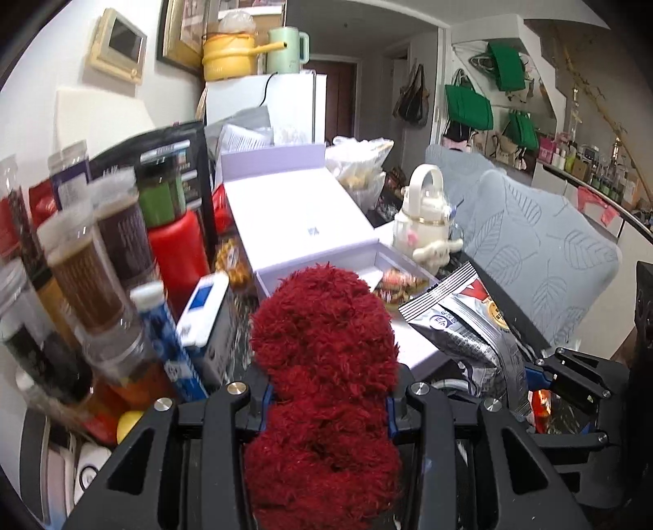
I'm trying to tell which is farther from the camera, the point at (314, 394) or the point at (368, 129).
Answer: the point at (368, 129)
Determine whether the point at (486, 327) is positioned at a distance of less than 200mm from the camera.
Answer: yes
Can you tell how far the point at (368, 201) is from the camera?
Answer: roughly 597mm
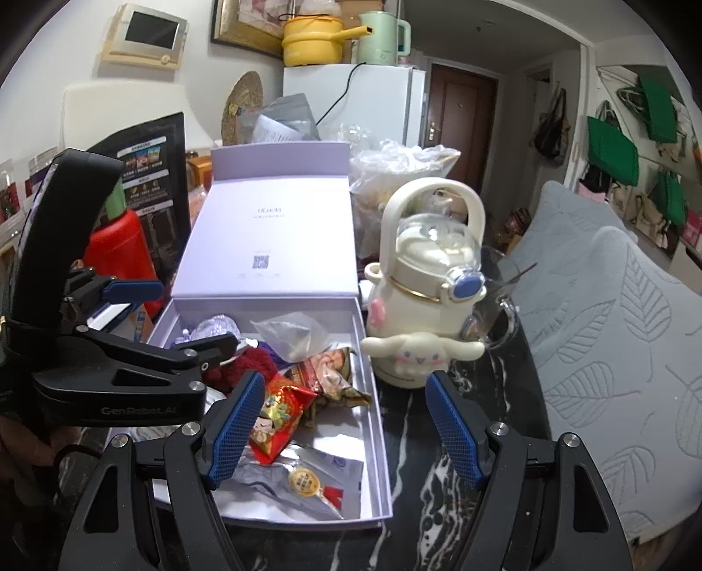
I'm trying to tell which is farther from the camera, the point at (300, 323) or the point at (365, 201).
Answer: the point at (365, 201)
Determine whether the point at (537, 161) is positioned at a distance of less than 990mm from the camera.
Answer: no
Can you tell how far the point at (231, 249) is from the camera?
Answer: roughly 310mm
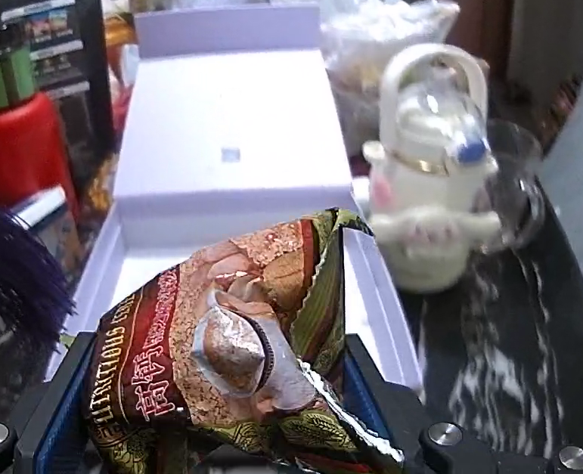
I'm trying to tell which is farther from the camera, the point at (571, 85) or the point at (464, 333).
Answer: the point at (571, 85)
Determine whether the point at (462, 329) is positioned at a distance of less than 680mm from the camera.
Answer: yes
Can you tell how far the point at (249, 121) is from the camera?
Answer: roughly 463mm
